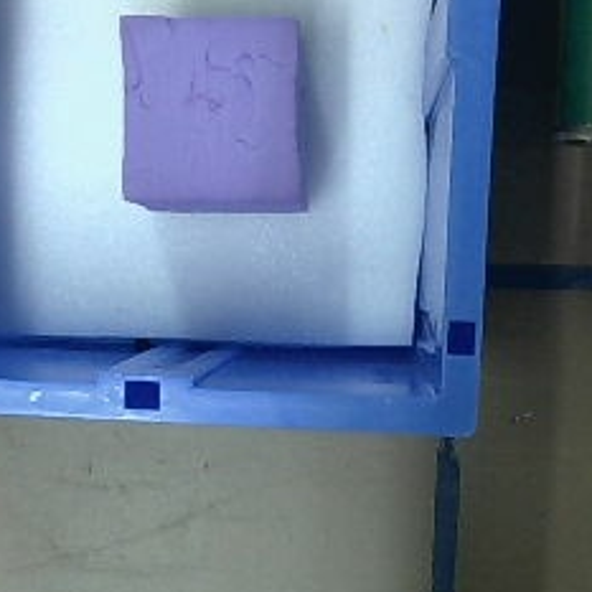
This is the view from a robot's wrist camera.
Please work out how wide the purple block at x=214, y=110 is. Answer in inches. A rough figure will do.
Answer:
2 inches
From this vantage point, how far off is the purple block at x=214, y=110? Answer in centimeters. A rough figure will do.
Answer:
38 centimeters
